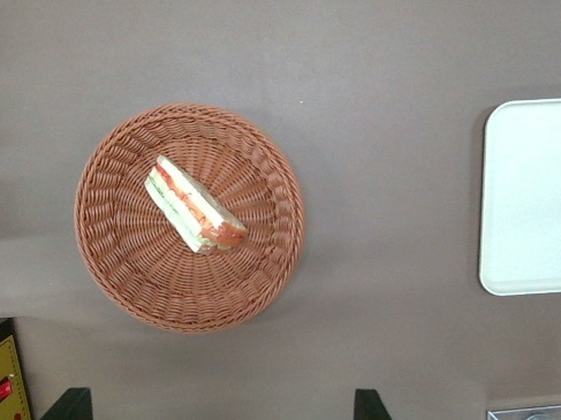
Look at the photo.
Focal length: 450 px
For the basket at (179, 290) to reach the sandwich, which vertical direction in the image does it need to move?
Up.
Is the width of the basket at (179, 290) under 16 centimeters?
No.
